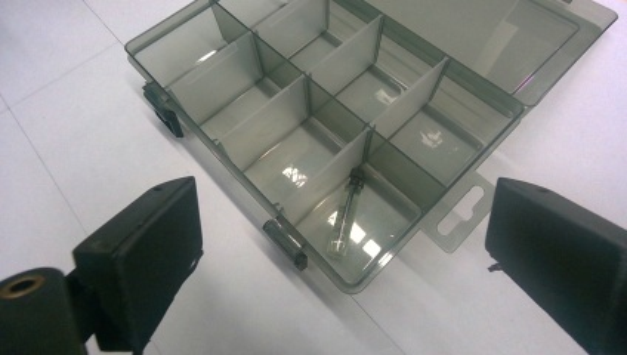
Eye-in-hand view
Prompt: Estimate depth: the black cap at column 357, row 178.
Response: The depth is 19 centimeters.

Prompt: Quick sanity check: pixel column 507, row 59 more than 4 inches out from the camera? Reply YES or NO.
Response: YES.

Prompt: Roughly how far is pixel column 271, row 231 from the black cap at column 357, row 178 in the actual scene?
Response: The distance is about 6 centimeters.

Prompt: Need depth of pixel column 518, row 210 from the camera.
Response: I'd estimate 8 centimeters.

